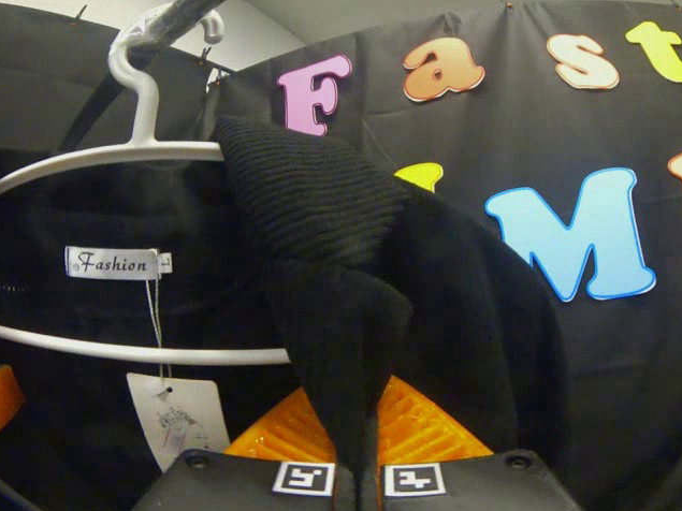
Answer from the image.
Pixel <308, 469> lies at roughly 7 centimeters from the camera.
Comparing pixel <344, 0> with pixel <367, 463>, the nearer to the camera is pixel <367, 463>.
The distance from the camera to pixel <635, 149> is 50 centimeters.
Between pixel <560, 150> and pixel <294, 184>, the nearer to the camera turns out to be pixel <294, 184>.
